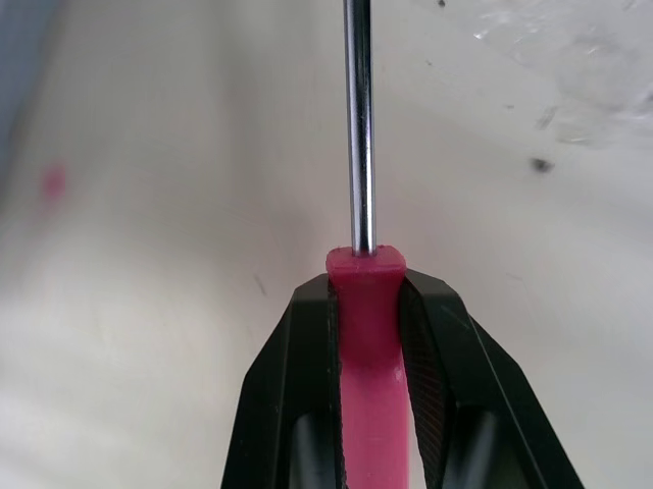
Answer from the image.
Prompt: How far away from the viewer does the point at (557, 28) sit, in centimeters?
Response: 10.7 cm

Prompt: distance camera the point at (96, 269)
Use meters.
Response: 0.128 m

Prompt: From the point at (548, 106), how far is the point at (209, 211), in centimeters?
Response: 10.2 cm

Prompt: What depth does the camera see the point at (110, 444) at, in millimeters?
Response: 143 mm

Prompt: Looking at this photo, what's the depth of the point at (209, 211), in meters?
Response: 0.121 m

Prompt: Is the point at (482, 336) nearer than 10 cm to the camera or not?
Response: Yes

